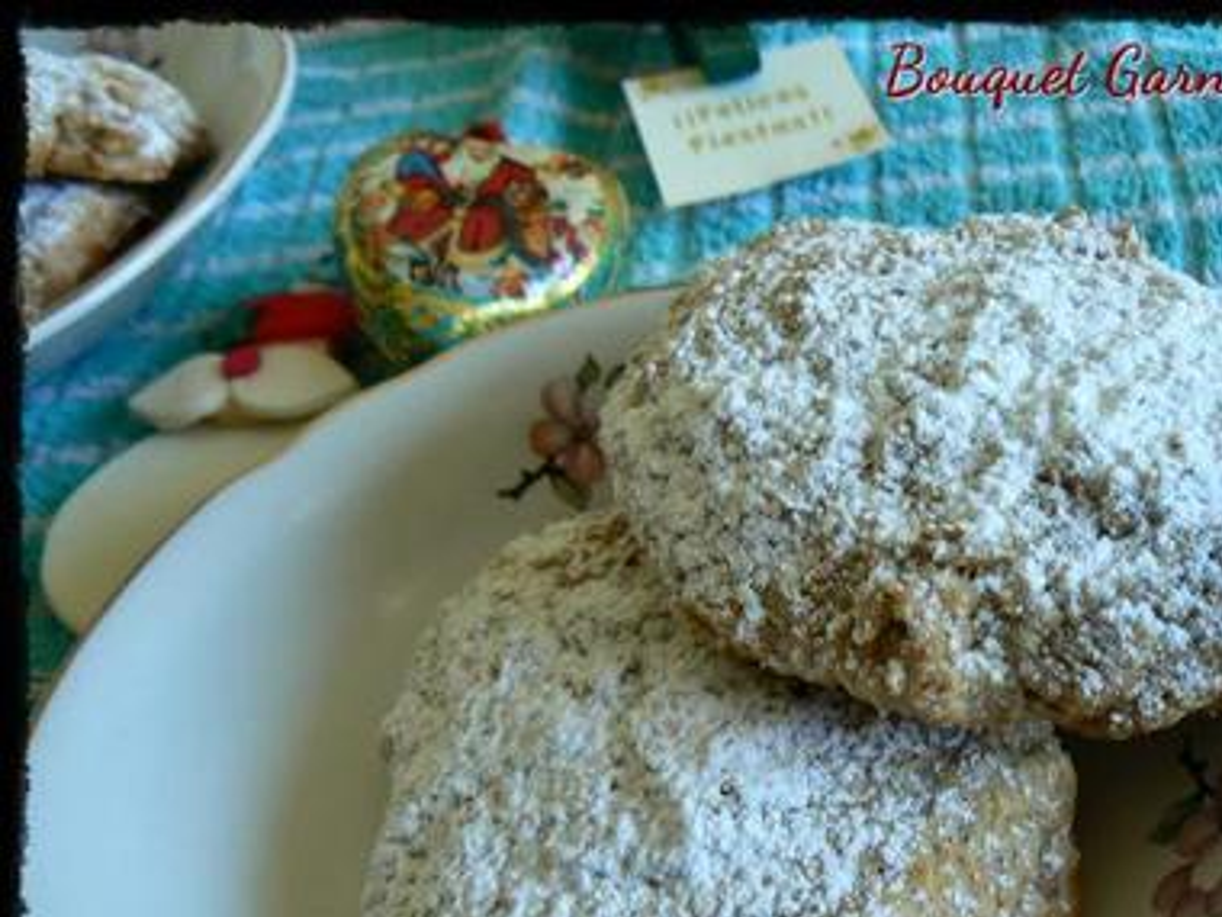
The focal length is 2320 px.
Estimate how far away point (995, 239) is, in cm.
29.8
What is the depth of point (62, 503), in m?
0.353
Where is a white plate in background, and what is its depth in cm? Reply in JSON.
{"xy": [233, 127], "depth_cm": 39.0}
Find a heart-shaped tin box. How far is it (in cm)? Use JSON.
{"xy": [474, 236], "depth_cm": 35.9}
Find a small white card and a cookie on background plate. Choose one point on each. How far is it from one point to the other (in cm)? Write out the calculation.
Small white card: at (754, 123), depth ≈ 39.5 cm
Cookie on background plate: at (1008, 471), depth ≈ 26.9 cm
Difference in the image plane ≈ 7.0 cm
Depth difference = 39.5 - 26.9 = 12.6 cm
Total distance = √(difference in the image plane² + depth difference²) = √(7.0² + 12.6²) = 14.4 cm
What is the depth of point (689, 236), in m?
0.384
